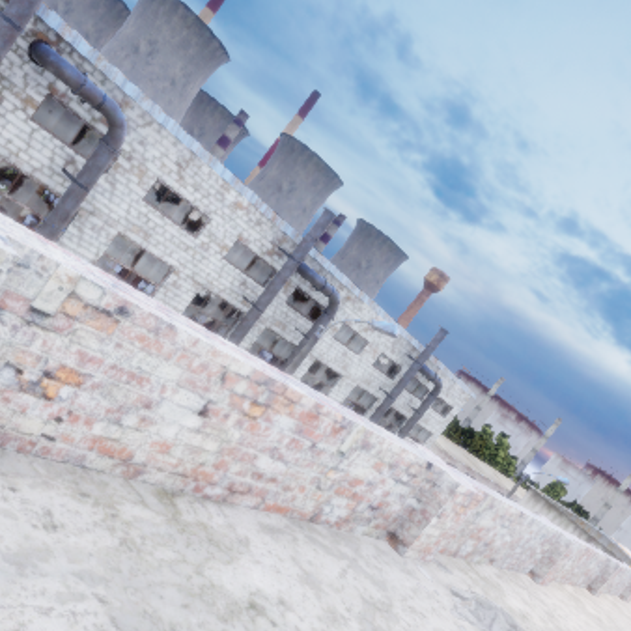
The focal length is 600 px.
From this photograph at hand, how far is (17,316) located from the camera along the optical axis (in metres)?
2.28

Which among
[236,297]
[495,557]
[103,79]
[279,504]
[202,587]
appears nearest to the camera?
[202,587]

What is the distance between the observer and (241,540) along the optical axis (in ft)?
10.3

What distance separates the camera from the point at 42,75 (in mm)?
19903

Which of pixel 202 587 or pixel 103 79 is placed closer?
pixel 202 587

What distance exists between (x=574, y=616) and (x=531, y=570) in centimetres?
82

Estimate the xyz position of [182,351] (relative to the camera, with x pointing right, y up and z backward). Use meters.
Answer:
(-0.61, -0.19, -2.78)

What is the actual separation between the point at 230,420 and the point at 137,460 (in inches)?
20.2

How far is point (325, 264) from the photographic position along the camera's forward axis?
3005 centimetres

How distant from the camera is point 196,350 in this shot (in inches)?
111

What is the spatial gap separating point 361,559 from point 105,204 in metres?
21.0

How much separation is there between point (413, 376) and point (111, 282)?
35.8m

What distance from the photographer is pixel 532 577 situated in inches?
321

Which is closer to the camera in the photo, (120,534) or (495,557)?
(120,534)

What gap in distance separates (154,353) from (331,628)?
164 cm

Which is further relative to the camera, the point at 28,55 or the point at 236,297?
the point at 236,297

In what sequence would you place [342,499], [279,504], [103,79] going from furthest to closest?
[103,79] > [342,499] > [279,504]

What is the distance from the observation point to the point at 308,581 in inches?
127

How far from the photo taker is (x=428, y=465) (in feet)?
15.6

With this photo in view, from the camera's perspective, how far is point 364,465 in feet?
13.7

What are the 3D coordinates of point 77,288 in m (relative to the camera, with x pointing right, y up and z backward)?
(-0.90, 0.08, -2.36)

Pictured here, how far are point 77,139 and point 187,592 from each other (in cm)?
4111

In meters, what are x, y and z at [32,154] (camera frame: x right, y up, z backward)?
(-9.09, 5.04, -20.69)
